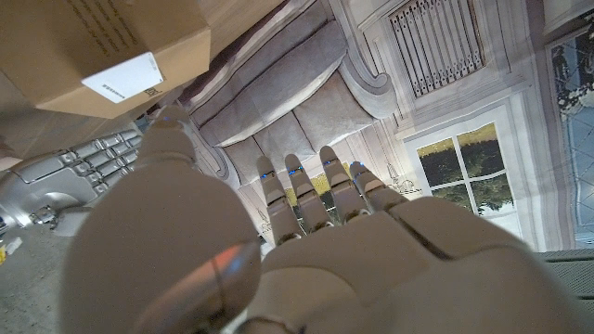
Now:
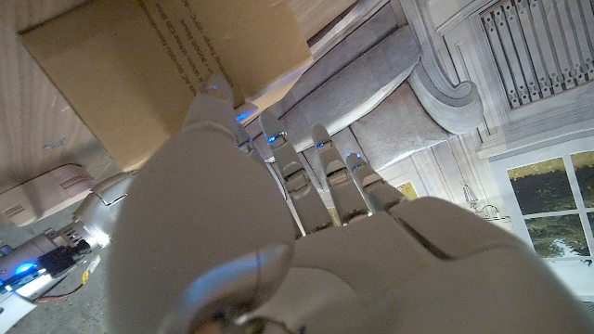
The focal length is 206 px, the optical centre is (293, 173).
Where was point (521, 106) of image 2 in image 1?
[422, 95]
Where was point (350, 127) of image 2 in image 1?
[293, 111]
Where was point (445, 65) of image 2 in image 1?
[366, 58]
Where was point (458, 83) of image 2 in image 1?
[377, 74]
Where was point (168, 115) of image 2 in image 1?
[74, 63]
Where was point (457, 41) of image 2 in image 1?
[373, 38]
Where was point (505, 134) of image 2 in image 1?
[413, 119]
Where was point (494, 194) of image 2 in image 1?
[409, 170]
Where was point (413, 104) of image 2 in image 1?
[344, 91]
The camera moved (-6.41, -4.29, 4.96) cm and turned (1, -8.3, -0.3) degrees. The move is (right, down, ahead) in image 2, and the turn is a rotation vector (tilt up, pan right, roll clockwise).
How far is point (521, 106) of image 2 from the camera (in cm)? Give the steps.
In image 1: (422, 95)
Lens distortion: small, but non-square pixels can throw off triangulation
Depth ≈ 41.0 cm
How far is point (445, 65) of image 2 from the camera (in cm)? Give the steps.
In image 1: (366, 58)
Lens distortion: small, but non-square pixels can throw off triangulation
Depth ≈ 43.4 cm
